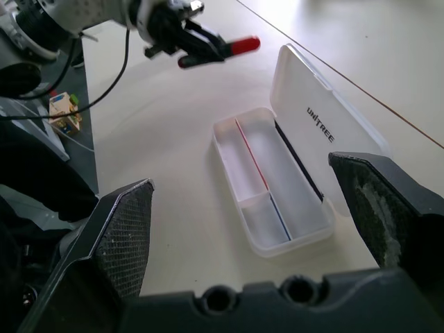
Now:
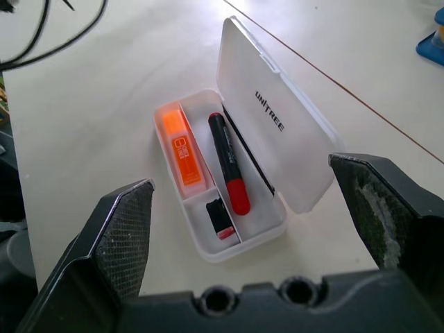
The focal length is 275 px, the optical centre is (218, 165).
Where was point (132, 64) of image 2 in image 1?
[194, 85]
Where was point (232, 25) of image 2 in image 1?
[288, 51]
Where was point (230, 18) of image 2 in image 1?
[286, 45]
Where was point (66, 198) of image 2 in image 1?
hidden
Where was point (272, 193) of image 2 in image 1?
[321, 198]
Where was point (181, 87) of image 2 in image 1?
[237, 105]
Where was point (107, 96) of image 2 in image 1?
[173, 111]
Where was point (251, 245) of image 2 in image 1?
[300, 244]
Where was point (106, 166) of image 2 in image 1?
[171, 170]
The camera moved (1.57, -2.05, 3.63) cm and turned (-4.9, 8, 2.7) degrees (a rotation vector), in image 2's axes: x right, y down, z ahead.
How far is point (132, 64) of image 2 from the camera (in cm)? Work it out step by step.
Match in image 1: (194, 85)
Lens distortion: small
Without the rotation = (194, 85) rotated by (4.9, -8, -2.7) degrees = (149, 59)
Parallax in x = 149 − 132 = 17 px
Pixels from centre = 149 − 218 = -69 px
Depth = (focal length × move right − pixels from centre × move ahead) / parallax = (275 × 1.57 − (-69) × 3.63) / 17 = (431.75 − (-250.47)) / 17 = 682.22 / 17 = 40.1 cm
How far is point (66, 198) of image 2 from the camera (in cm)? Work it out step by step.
Match in image 1: hidden, so can't triangulate
Estimated depth ≈ 29.0 cm
